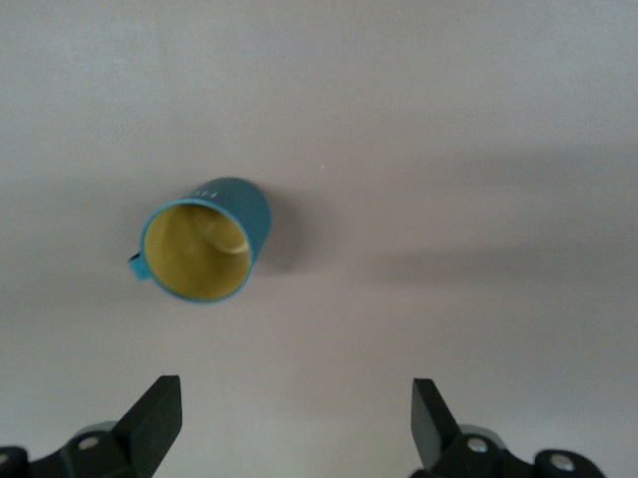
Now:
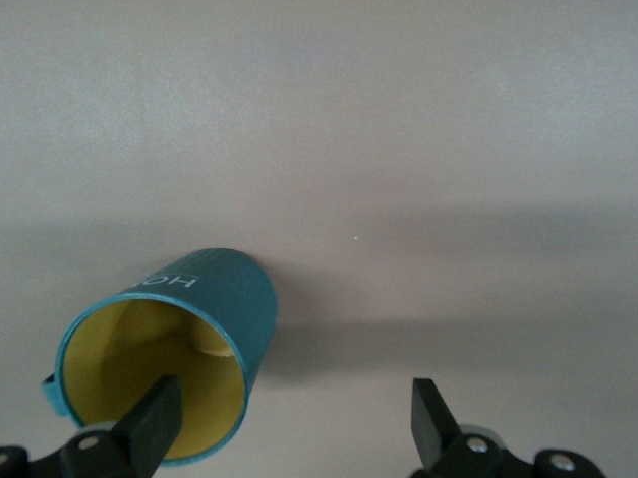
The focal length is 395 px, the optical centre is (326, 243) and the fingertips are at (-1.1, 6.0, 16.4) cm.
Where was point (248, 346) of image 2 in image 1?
[253, 236]
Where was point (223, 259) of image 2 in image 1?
[233, 184]
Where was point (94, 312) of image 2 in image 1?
[159, 212]
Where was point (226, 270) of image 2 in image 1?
[235, 189]
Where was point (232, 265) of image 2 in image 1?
[239, 187]
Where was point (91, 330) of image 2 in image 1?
[157, 225]
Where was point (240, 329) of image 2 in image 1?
[250, 225]
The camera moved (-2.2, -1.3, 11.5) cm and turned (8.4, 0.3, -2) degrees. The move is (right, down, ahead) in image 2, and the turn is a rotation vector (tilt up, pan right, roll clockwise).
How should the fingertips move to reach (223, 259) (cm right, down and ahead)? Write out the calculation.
Same point in image 1: (233, 184)
Lens distortion: small
With the camera's turn undone = (233, 184) rotated by (-8.4, -0.3, 2) degrees = (233, 239)
Disparity in y = 239 − 259 = -20 px
Pixels from centre = 239 − 243 = -4 px
Depth = (focal length × move down − pixels from centre × move ahead) ÷ disparity = (395 × (-1.3) − (-4) × 11.5) ÷ (-20) = (-513.5 − (-46)) ÷ (-20) = -467.5 ÷ (-20) = 23.4 cm
Right of the camera = (x − centre x) × depth ÷ focal length = (223 − 326) × 23.4 ÷ 395 = -6.1 cm
Down from the camera = (y − centre y) × depth ÷ focal length = (259 − 243) × 23.4 ÷ 395 = 0.9 cm
From the fingertips = (right, down, depth) − fingertips = (-6.1, 0.9, 23.4) − (-1.1, 6.0, 16.4) = (-5.0, -5.1, 7.0) cm
Between the fingers? no
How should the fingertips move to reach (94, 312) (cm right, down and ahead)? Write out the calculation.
Same point in image 1: (159, 212)
Lens distortion: small
With the camera's turn undone = (159, 212) rotated by (-8.4, -0.3, 2) degrees = (157, 264)
Disparity in x = 157 − 94 = 63 px
Pixels from centre = 157 − 326 = -169 px
Depth = (focal length × move right − pixels from centre × move ahead) ÷ disparity = (395 × (-2.2) − (-169) × 11.5) ÷ 63 = (-869 − (-1943.5)) ÷ 63 = 1074.5 ÷ 63 = 17.1 cm
Right of the camera = (x − centre x) × depth ÷ focal length = (94 − 326) × 17.1 ÷ 395 = -10.0 cm
Down from the camera = (y − centre y) × depth ÷ focal length = (312 − 243) × 17.1 ÷ 395 = 3.0 cm
From the fingertips = (right, down, depth) − fingertips = (-10.0, 3.0, 17.1) − (-1.1, 6.0, 16.4) = (-8.9, -3.0, 0.7) cm
Between the fingers? no
